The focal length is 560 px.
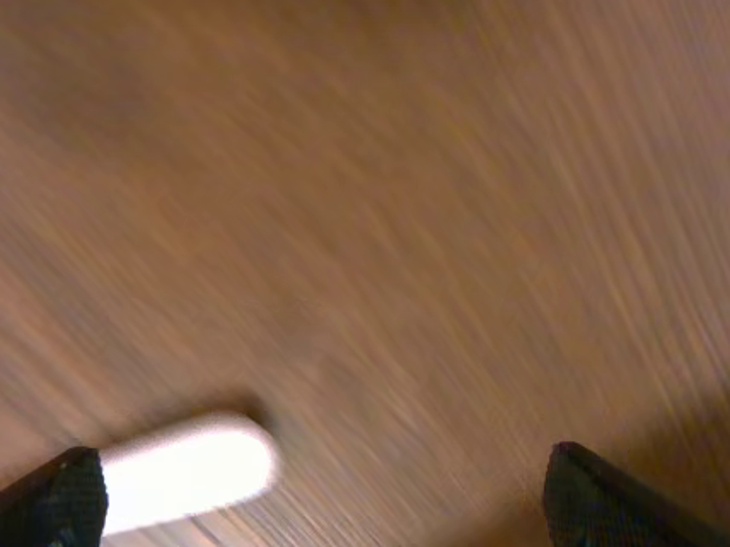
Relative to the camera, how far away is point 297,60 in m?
0.148

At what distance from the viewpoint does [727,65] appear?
0.195 meters

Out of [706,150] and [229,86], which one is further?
[706,150]

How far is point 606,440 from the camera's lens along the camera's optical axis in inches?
7.91

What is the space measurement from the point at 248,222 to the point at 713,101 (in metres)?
0.163

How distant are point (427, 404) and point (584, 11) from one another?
0.430ft

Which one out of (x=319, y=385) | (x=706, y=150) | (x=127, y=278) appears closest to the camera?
(x=127, y=278)

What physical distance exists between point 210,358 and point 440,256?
2.92 inches

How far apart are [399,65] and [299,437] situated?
11.1 centimetres

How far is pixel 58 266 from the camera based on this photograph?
136mm

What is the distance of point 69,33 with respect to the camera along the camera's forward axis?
0.130 meters

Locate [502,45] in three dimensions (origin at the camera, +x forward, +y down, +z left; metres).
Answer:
(0.167, -0.068, -0.040)

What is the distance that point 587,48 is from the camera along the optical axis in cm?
17.6

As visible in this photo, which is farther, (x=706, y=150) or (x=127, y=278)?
(x=706, y=150)

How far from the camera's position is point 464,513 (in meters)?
0.186

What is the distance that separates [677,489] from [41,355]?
0.739 ft

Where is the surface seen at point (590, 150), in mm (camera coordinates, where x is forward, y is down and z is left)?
(182, -39, -72)

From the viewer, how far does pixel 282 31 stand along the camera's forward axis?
146 millimetres

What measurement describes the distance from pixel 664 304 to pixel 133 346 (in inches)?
6.94

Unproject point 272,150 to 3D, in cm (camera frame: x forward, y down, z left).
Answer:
(14.9, -3.3, 2.5)

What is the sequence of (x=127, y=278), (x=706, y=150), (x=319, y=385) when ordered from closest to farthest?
1. (x=127, y=278)
2. (x=319, y=385)
3. (x=706, y=150)

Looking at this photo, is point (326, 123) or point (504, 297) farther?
point (504, 297)

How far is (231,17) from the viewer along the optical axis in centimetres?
14.1
